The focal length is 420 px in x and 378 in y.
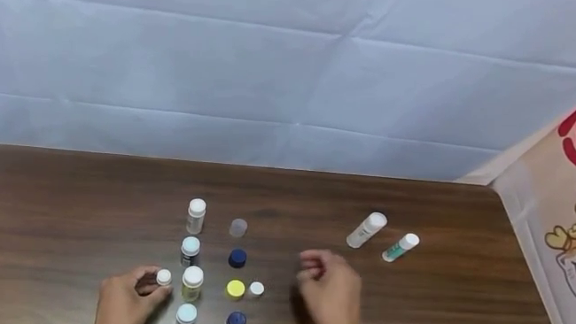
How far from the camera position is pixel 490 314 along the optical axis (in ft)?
2.36

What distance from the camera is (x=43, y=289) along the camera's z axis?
558 millimetres

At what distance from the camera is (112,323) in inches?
18.74

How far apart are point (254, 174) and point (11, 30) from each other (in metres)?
0.50

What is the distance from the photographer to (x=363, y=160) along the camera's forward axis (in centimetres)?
79.8

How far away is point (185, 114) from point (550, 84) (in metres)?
0.49

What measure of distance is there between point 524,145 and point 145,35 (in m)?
0.62

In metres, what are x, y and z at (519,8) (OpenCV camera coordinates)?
(0.238, -0.179, 0.503)

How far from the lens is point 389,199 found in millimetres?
829

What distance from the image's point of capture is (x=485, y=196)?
86.0 cm

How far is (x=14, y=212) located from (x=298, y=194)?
499mm

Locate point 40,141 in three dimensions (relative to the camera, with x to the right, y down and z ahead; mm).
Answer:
(-434, -41, 685)

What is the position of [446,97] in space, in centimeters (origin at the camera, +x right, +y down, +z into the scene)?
(20.9, -9.7, 62.4)

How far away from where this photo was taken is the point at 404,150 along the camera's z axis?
2.494 ft

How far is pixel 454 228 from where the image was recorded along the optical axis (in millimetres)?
812

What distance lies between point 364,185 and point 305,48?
406mm

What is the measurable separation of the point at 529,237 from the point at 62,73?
31.04 inches

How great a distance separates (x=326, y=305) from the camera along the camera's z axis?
517 mm
